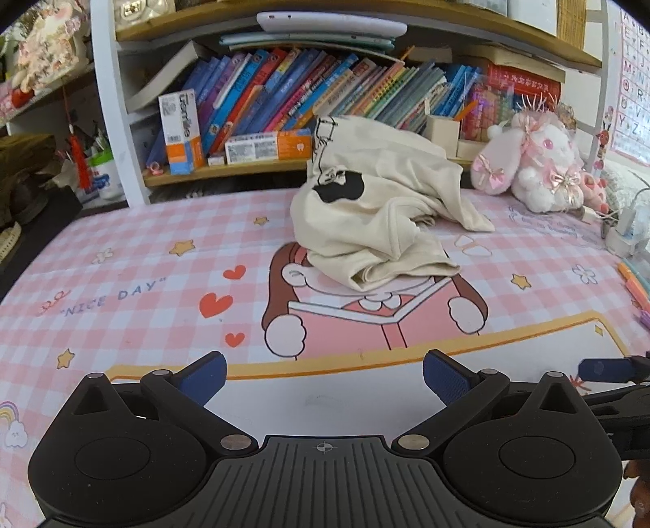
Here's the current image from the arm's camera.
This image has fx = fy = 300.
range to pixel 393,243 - 26.6 centimeters
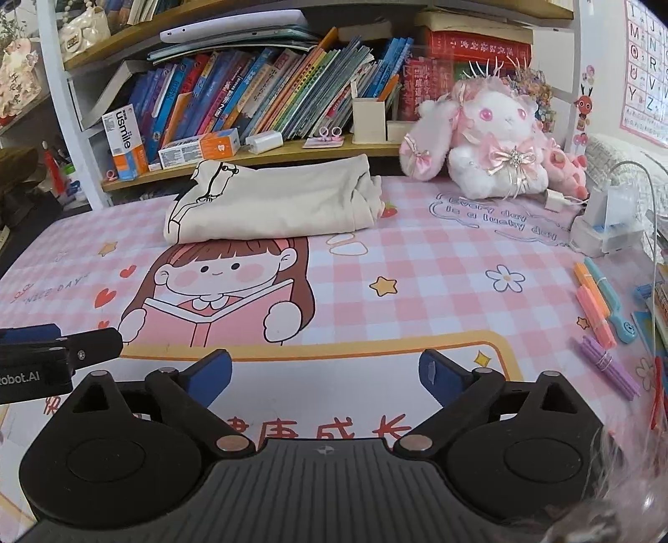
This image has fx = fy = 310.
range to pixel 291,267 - 31.0 centimeters
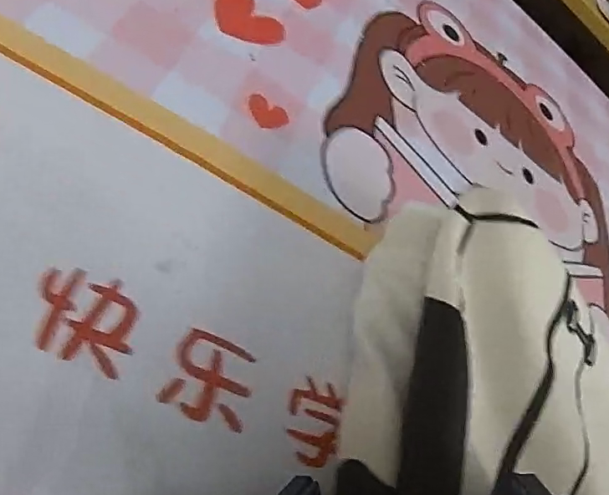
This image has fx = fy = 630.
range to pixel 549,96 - 39.6 centimeters
